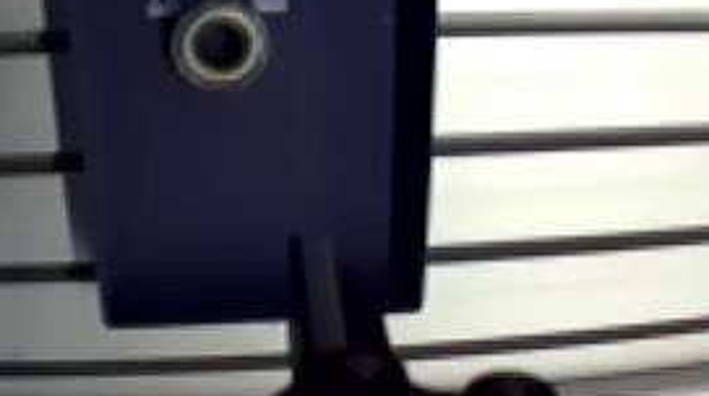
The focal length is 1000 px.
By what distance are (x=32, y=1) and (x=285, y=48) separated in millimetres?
94

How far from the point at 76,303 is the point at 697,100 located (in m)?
0.27

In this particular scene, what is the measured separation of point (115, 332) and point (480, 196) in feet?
0.54

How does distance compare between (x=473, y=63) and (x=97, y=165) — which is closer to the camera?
(x=97, y=165)

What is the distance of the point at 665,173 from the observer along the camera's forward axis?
41.7cm

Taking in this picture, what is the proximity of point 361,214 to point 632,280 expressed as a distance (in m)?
0.13

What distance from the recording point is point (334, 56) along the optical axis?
14.38 inches

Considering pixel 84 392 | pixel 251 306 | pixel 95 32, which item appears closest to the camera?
pixel 95 32

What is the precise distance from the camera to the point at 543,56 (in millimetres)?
385

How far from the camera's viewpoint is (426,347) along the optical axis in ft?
1.47

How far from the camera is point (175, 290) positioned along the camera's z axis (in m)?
0.40

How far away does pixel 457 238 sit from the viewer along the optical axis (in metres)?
0.42

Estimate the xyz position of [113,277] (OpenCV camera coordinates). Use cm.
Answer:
(-9.4, 3.2, 38.4)

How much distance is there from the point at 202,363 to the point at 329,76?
148 millimetres

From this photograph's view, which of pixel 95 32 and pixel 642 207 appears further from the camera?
pixel 642 207

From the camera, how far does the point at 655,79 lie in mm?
396

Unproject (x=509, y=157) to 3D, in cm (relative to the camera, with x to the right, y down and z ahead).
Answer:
(6.3, -1.6, 40.3)

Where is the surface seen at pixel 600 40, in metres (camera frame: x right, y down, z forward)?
(0.098, -0.061, 0.385)

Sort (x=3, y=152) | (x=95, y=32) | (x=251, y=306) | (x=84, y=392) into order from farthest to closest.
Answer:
1. (x=84, y=392)
2. (x=251, y=306)
3. (x=3, y=152)
4. (x=95, y=32)

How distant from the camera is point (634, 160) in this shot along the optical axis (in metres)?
0.41

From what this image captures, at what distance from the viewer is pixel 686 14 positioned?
0.39 m

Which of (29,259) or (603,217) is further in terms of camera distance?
(603,217)
